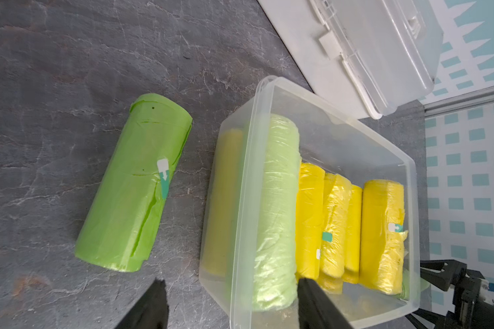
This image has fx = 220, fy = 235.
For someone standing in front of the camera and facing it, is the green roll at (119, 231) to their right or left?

Right.

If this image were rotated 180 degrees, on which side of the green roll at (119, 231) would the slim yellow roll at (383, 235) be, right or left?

Left.

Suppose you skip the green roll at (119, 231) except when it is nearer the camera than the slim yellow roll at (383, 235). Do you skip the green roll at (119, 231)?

No.

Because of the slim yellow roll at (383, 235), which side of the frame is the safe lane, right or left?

Left.

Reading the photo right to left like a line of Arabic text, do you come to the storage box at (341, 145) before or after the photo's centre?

Before.

